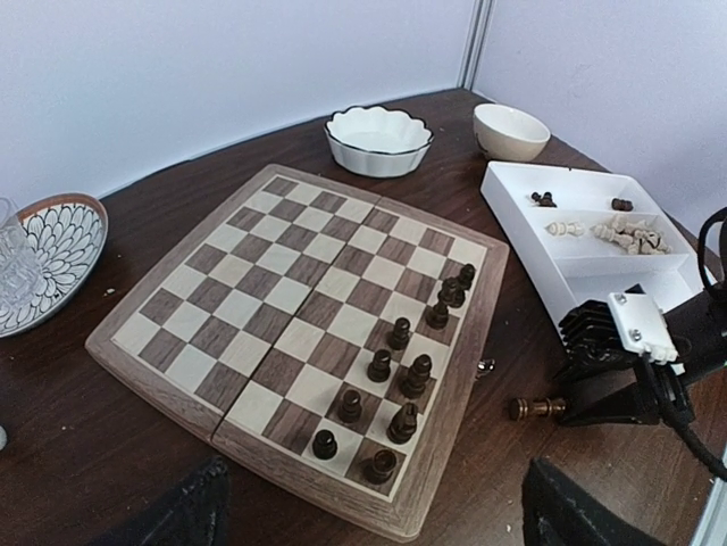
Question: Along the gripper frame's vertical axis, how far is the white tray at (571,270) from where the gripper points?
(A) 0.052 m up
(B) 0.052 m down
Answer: B

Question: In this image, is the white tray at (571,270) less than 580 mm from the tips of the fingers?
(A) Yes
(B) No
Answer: A

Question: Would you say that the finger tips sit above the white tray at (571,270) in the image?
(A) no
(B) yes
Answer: A

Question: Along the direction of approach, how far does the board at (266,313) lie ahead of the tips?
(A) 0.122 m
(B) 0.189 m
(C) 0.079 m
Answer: B

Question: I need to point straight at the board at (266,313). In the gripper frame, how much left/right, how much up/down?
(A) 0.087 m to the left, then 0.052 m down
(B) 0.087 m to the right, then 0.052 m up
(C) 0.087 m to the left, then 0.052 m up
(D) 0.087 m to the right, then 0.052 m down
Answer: A

